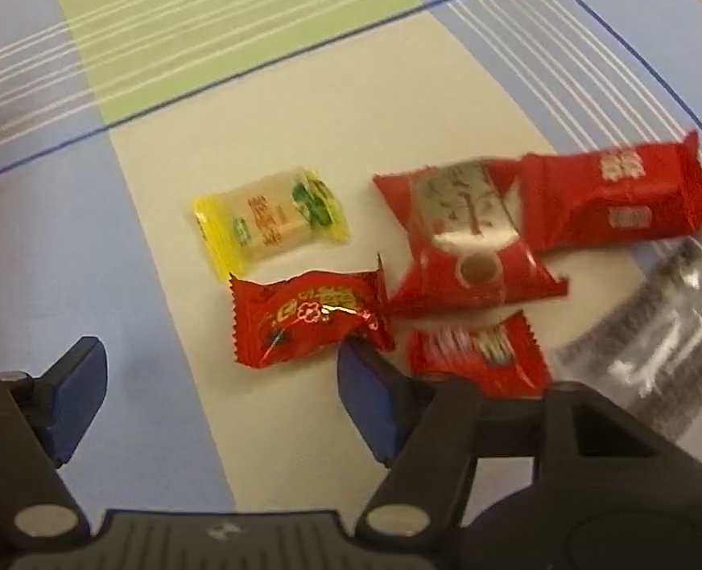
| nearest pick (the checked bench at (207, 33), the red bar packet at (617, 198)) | The red bar packet. |
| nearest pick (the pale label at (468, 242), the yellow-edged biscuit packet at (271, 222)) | The pale label. |
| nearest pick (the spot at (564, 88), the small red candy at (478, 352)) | The small red candy at (478, 352). |
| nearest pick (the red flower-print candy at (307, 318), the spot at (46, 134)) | The red flower-print candy at (307, 318). |
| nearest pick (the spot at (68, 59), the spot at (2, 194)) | The spot at (2, 194). |
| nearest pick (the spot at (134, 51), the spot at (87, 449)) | The spot at (87, 449). |
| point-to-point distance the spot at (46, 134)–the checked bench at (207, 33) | 8.2 centimeters. |
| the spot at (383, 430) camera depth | 11.0 centimeters. |
